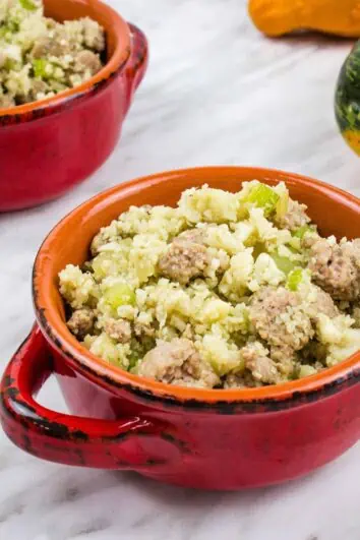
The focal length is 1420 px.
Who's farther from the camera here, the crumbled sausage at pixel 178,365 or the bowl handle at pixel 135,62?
The bowl handle
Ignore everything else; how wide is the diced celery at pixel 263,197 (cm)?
~1.1 centimetres
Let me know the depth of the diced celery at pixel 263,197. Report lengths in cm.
~54.9 centimetres
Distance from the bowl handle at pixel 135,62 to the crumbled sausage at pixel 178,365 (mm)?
~241 millimetres
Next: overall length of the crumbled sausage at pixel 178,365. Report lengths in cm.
~2.6 centimetres
